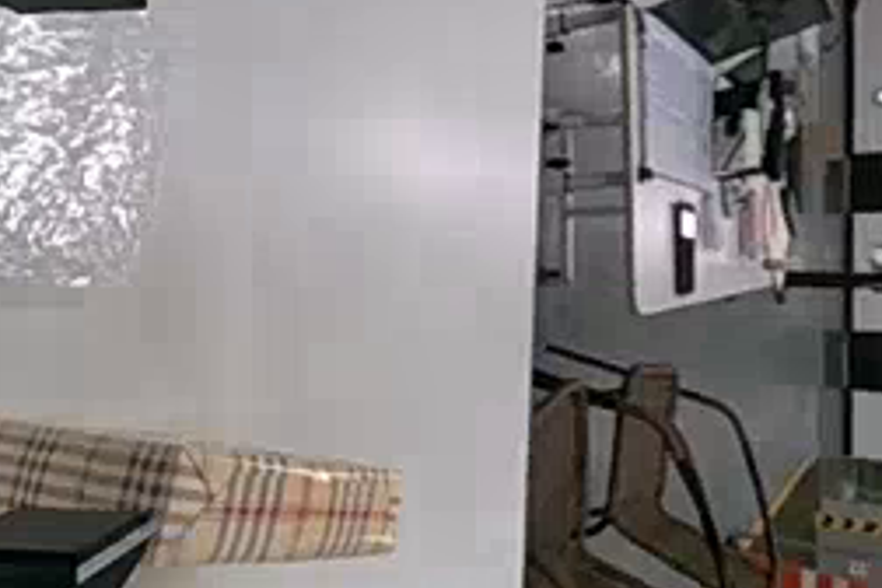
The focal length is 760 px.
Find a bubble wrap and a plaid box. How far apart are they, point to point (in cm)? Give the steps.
Bubble wrap: at (12, 99), depth ≈ 26.6 cm
Plaid box: at (250, 505), depth ≈ 21.6 cm
Difference across the image ≈ 16.2 cm
Depth difference = 26.6 - 21.6 = 5.0 cm
Straight-line distance = √(difference across the image² + depth difference²) = √(16.2² + 5.0²) = 17.0 cm
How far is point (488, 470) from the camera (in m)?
0.541
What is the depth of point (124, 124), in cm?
30.3
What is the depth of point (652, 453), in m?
1.975
